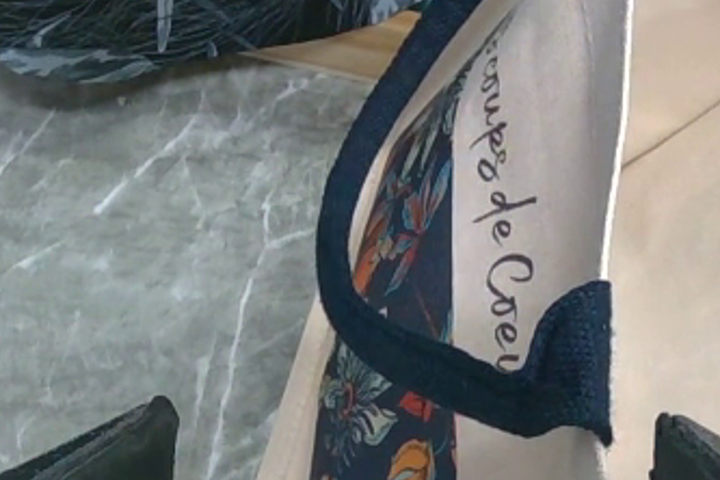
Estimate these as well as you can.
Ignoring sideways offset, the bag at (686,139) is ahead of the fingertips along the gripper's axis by 280 mm.
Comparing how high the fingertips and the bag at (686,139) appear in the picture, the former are lower.
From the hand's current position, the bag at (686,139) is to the right.
